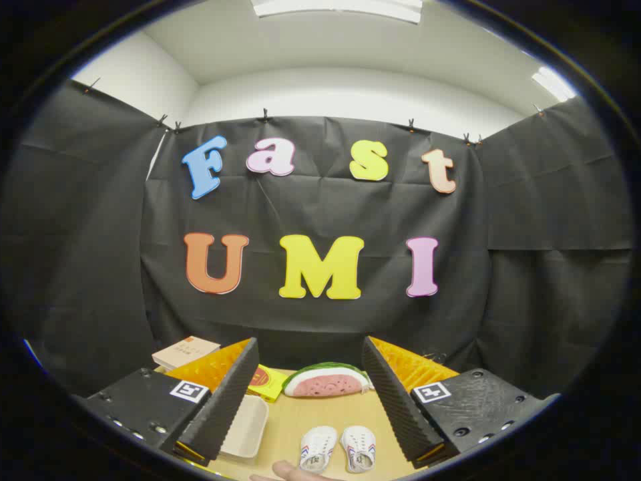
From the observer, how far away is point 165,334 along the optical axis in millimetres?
804

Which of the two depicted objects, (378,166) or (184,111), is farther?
(184,111)

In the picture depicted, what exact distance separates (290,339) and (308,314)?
15.6 centimetres

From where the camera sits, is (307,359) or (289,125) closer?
(307,359)

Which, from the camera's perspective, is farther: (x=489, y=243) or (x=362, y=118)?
(x=362, y=118)

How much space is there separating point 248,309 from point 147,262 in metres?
0.619

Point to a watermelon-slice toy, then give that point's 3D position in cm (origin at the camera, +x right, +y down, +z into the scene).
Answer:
(328,381), at (2.6, 51.3, 54.1)

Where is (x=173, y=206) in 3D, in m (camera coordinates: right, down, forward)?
(-0.763, -0.208, 0.921)

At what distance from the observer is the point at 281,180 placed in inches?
36.57

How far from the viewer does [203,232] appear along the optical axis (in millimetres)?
904

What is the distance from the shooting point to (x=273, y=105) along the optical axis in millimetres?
1050

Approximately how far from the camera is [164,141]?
96.1 cm

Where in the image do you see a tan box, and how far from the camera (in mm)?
(185, 351), 588 mm

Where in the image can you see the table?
(325, 414)

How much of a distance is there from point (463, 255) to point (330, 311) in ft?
2.314

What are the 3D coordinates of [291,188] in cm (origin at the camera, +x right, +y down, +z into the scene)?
(-12.8, -26.3, 92.2)

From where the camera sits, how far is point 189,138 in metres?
0.989

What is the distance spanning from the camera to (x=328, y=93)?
41.74 inches

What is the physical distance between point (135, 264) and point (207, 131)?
95.3cm

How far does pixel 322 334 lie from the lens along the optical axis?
2.743 ft
